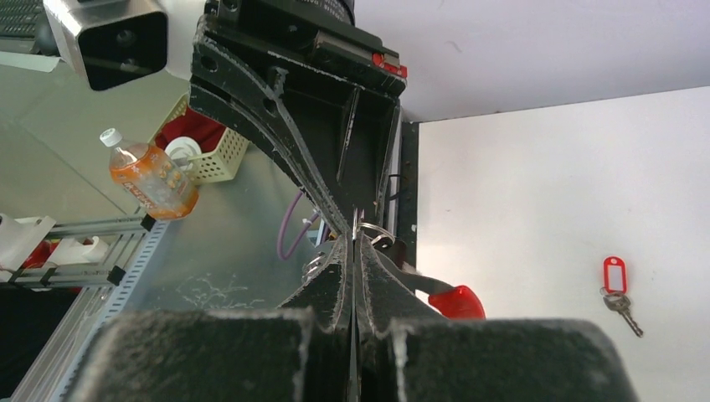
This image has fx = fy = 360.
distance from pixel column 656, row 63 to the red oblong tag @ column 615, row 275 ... 0.456 metres
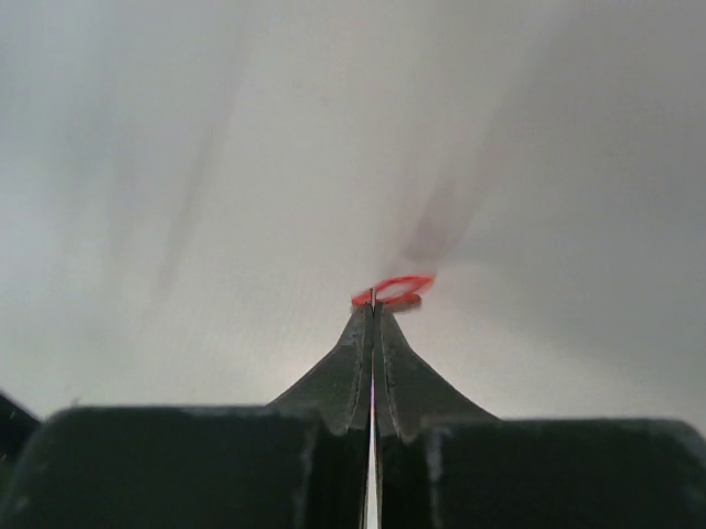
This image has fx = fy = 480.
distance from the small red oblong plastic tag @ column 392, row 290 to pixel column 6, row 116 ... 0.253 metres
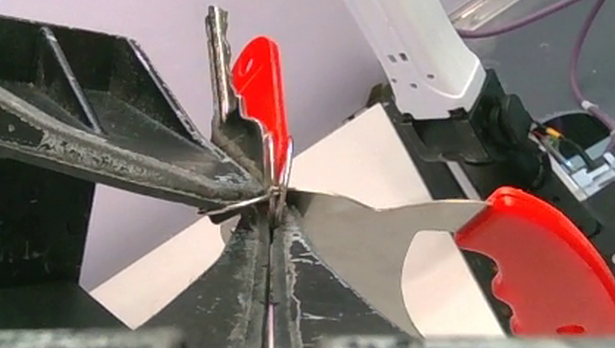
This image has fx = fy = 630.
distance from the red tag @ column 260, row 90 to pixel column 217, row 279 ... 0.064 metres
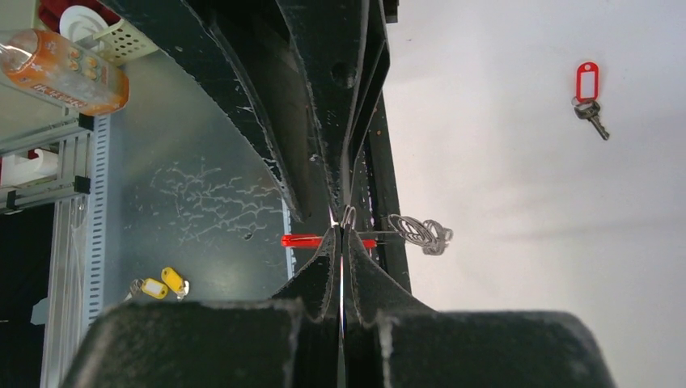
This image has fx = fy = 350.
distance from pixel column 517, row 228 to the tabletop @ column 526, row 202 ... 0.033 metres
